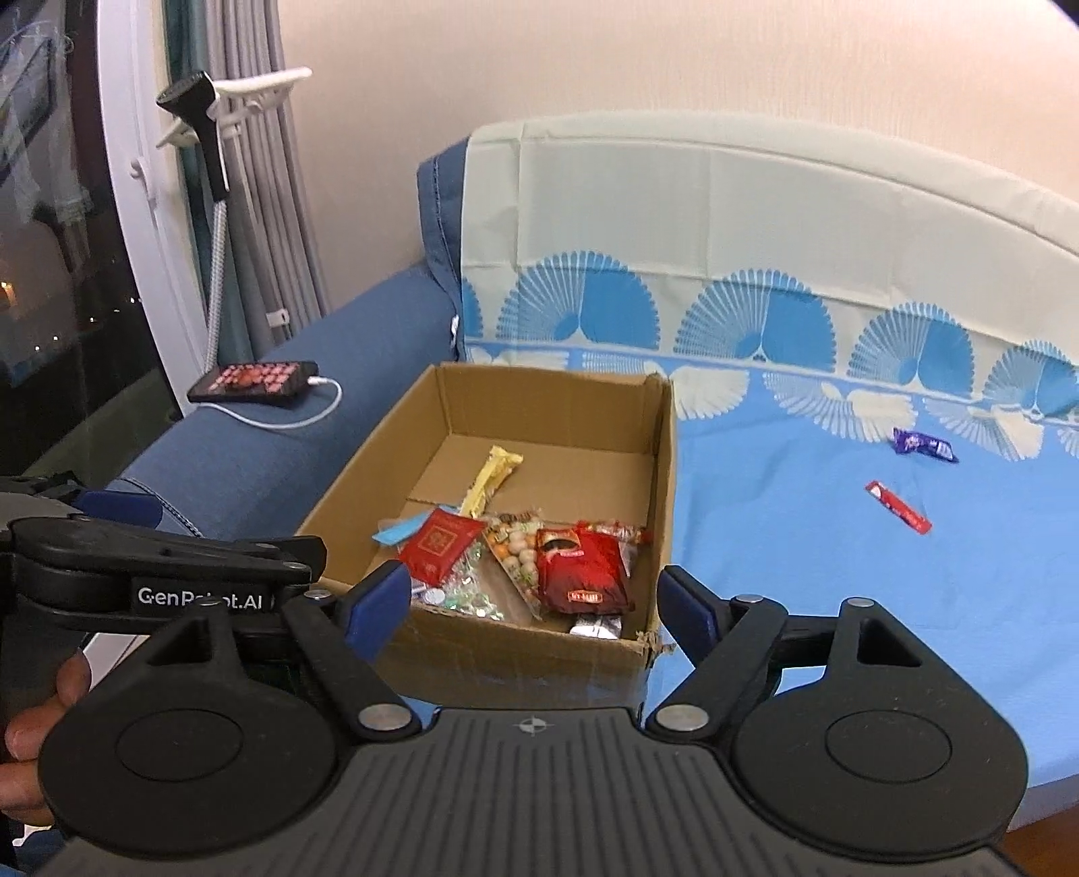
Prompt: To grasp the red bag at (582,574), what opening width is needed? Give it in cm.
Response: I'd put it at 7.6 cm.

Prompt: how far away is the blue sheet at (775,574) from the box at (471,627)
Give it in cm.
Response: It's about 32.0 cm.

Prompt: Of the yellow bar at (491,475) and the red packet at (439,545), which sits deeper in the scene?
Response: The farther one is the yellow bar.

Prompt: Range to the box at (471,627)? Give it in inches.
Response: 11.9 in.

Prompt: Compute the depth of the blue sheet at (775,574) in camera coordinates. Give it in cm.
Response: 45.5 cm or so.

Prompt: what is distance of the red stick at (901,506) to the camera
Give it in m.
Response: The red stick at (901,506) sits about 0.497 m away.

